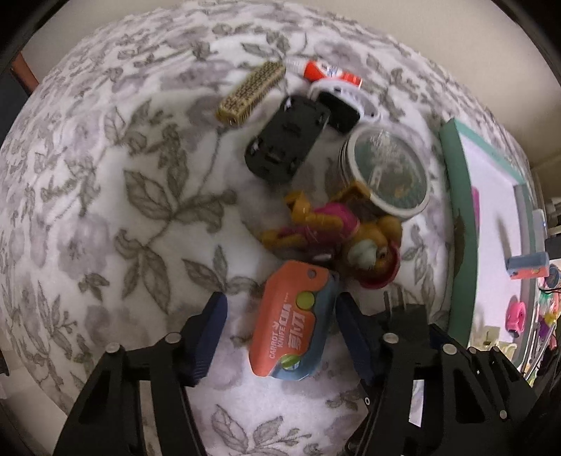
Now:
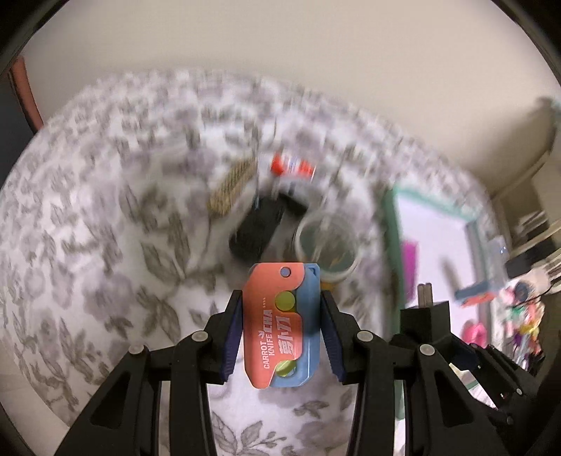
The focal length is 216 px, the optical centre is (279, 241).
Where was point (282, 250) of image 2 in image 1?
[324, 170]
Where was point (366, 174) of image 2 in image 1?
[417, 102]
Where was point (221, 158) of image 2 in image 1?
[237, 64]
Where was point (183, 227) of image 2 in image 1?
[180, 141]
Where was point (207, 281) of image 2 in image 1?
[211, 215]
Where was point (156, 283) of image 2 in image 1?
[139, 223]
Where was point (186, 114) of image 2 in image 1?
[193, 34]
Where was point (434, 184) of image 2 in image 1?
[485, 133]
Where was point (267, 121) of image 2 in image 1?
[295, 33]
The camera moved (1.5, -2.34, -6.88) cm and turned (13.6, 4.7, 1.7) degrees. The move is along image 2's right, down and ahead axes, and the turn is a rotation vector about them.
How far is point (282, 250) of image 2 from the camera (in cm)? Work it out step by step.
Same point in image 1: (324, 170)
Lens distortion: small
Without the rotation = (324, 170) rotated by (-13.6, -4.7, -1.7) degrees = (303, 223)
Disparity in y = 223 - 250 = -27 px
Pixels from centre = 223 - 241 = -18 px
Depth = (focal length * move down - pixels from centre * move ahead) / disparity = (216 * (-2.34) - (-18) * (-6.88)) / (-27) = (-505.44 - 123.84) / (-27) = -629.28 / (-27) = 23.3 cm
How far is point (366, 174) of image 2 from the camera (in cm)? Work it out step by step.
Same point in image 1: (417, 102)
Lens distortion: too large to triangulate
Estimated depth ≈ 29.2 cm
